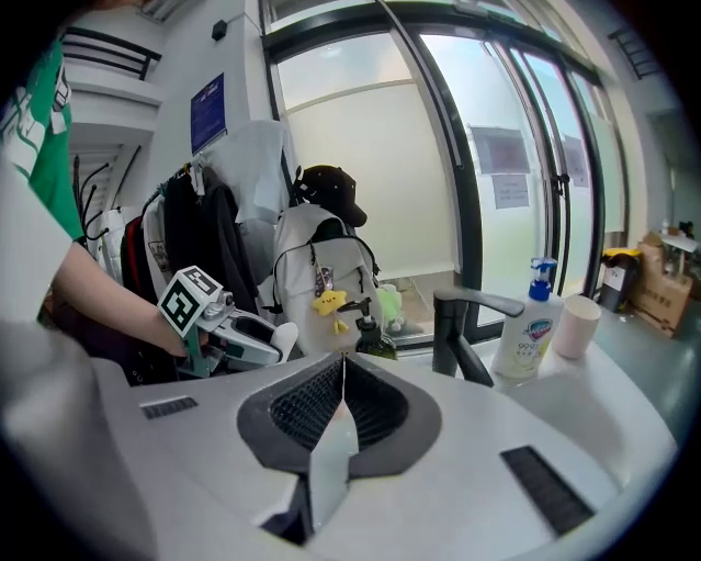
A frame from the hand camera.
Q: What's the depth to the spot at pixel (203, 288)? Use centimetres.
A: Roughly 18.9 cm
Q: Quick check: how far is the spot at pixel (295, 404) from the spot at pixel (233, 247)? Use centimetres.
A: Roughly 60.8 cm
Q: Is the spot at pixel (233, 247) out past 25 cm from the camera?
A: Yep
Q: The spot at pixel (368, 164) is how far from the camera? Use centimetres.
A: Roughly 83.9 cm
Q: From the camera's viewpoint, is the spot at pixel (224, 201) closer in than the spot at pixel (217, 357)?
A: Nope
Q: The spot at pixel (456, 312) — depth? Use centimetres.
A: Roughly 18.1 cm
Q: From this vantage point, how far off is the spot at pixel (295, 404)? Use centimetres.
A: Roughly 6.2 cm
